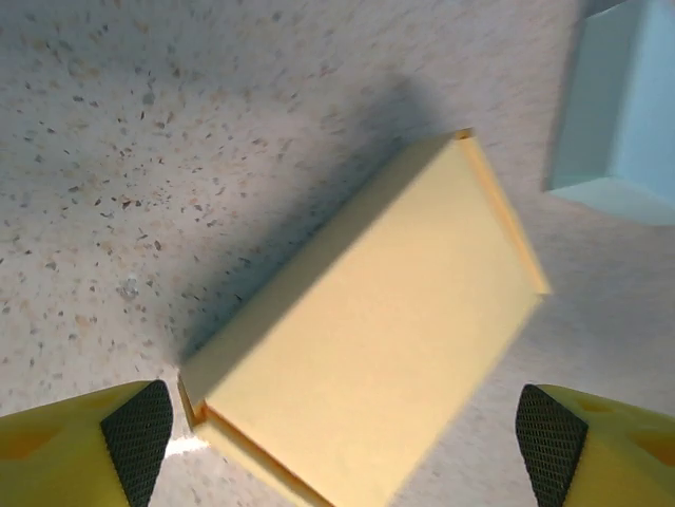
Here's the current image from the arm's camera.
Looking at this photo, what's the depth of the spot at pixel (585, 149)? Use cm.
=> 24.2 cm.
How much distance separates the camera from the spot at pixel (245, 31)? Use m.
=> 0.163 m.
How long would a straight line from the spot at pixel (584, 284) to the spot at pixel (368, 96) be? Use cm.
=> 22.3 cm.
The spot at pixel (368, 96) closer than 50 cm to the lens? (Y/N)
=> Y.
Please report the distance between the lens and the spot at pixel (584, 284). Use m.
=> 0.302 m.
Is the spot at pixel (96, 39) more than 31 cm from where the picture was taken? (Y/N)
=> N.
